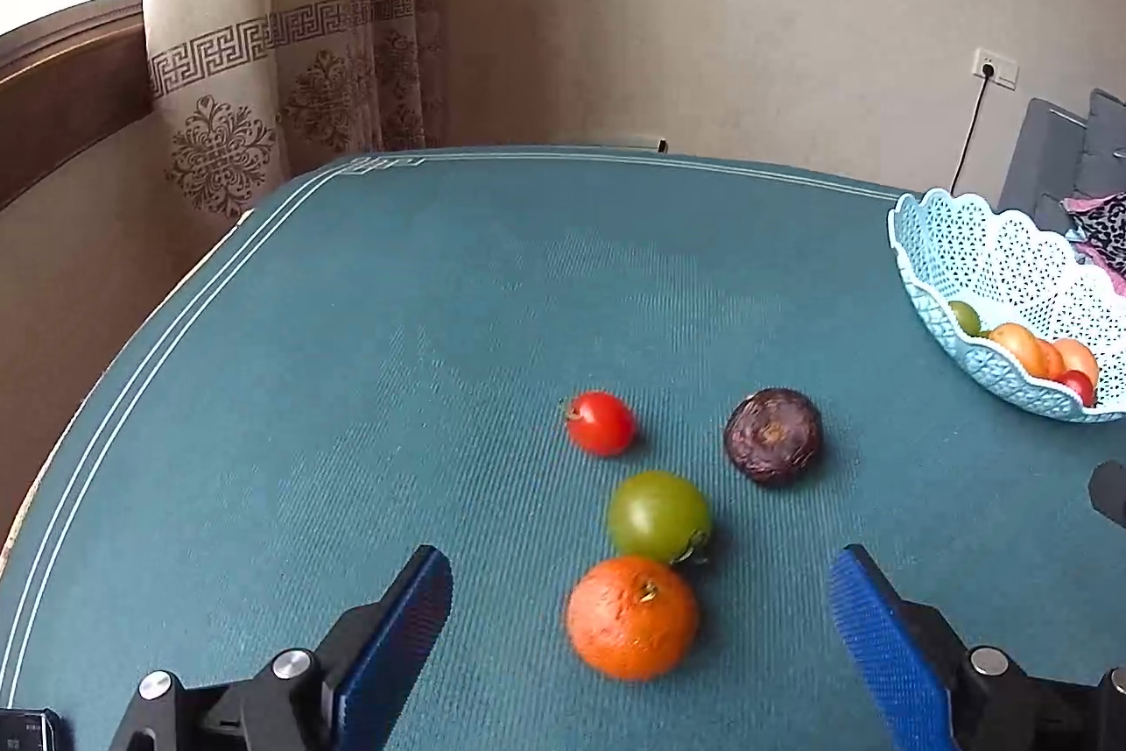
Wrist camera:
Q: Does the red tomato @ (x=600, y=421) have a width larger than 1 centimeter?
A: yes
Q: Does the dark purple fruit @ (x=775, y=425) have a width larger than 5 centimeters?
A: no
Q: Which sits further from the lens, the green tomato @ (x=658, y=513) or the dark purple fruit @ (x=775, y=425)? Reply in plain English.
A: The dark purple fruit is the farther one.
Q: How far is the large smooth orange oval fruit @ (x=629, y=615) from me, looking through this camera (cm)? Reply in plain English.
A: Roughly 14.4 centimeters.
Q: What distance separates the dark purple fruit @ (x=775, y=425) from the green tomato @ (x=658, y=513) (cm)? Reply in plain English.
A: The distance is about 6.8 centimeters.
Q: Tell me the distance from the viewpoint to the red tomato @ (x=600, y=421). (in cm) Reply in plain English.
A: About 20.9 centimeters from the camera.
Q: Estimate the distance from the camera to the light blue lattice basket @ (x=955, y=251). (in cm) Reply in plain English.
A: I'd estimate 34.3 centimeters.
